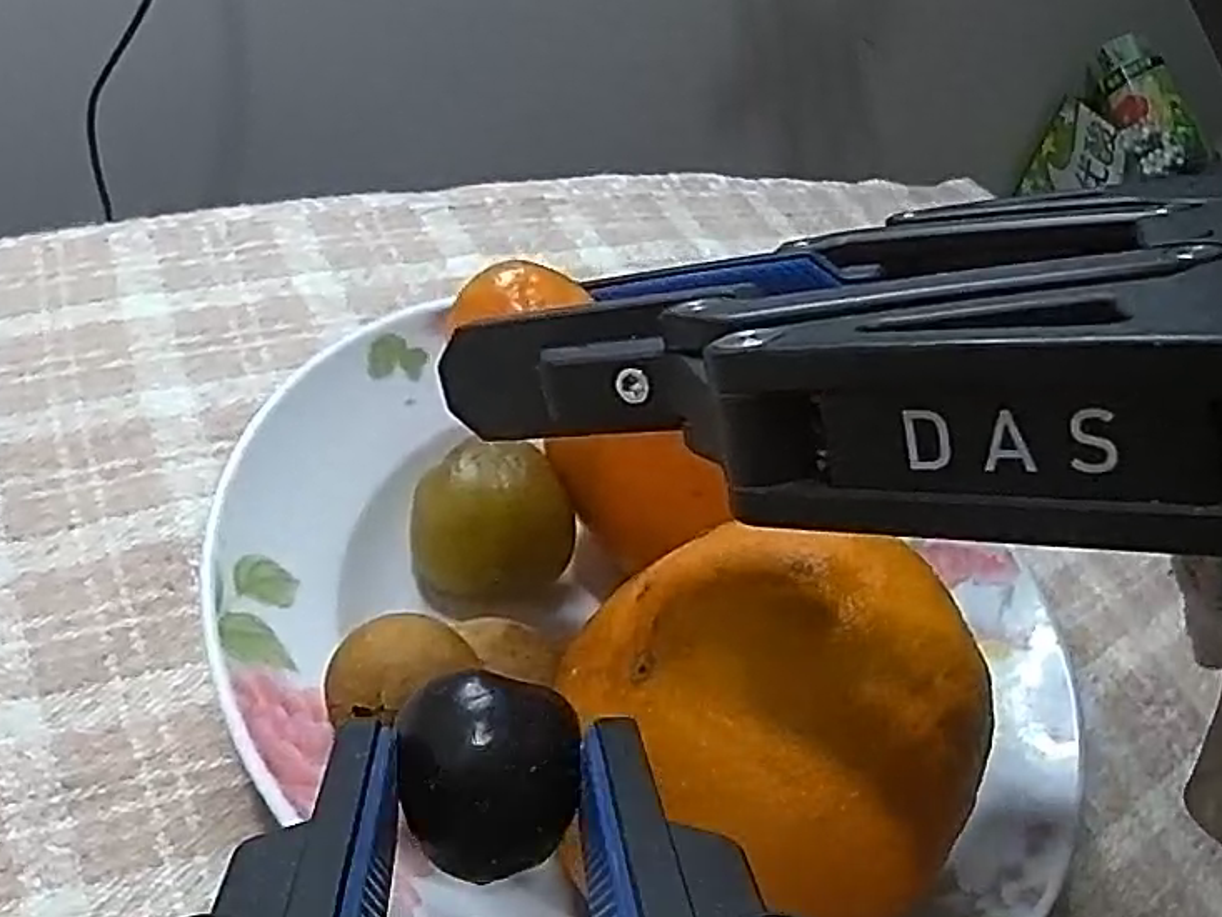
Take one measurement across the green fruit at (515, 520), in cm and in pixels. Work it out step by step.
Physical size ≈ 3.1 cm
Opposite edges: (410, 520), (574, 520)
Apparent size = 574 - 410 = 164 px
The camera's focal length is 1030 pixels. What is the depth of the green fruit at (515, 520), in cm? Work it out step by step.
Depth = focal length · physical size / apparent size = 1030 · 3.1 / 164 = 19.5 cm
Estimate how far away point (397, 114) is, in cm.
50.9
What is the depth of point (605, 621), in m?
0.156
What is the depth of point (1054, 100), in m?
0.734
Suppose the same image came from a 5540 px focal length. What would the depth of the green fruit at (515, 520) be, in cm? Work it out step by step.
Depth = focal length · physical size / apparent size = 5540 · 3.1 / 164 = 104.7 cm
